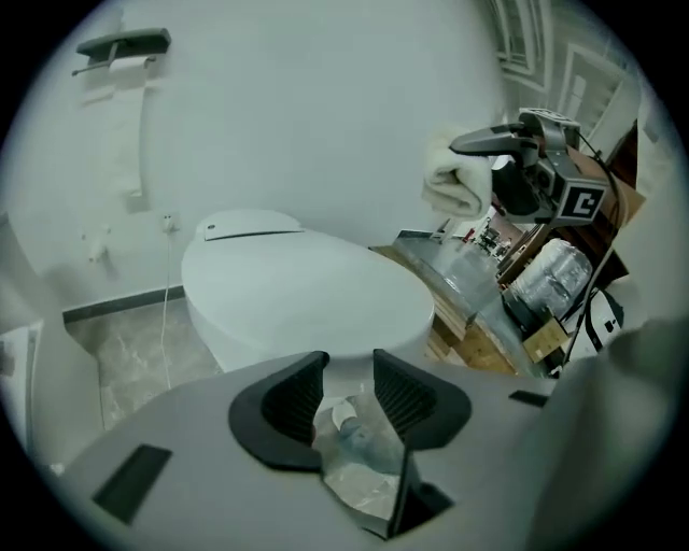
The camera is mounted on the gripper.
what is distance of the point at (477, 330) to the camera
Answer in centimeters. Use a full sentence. The camera is separated from the point at (477, 330) by 96.7 cm.
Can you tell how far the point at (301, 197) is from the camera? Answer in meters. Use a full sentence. Along the camera's viewing axis, the point at (301, 197) is 0.705 m out.
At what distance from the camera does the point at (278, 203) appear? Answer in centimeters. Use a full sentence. In camera coordinates, the point at (278, 203) has a depth of 65.7 cm.
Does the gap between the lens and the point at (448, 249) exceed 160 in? no
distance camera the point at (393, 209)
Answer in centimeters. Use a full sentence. Looking through the camera, the point at (393, 209) is about 116.9 cm away.
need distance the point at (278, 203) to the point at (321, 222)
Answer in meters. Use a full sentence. The point at (278, 203) and the point at (321, 222) sit about 0.278 m from each other.
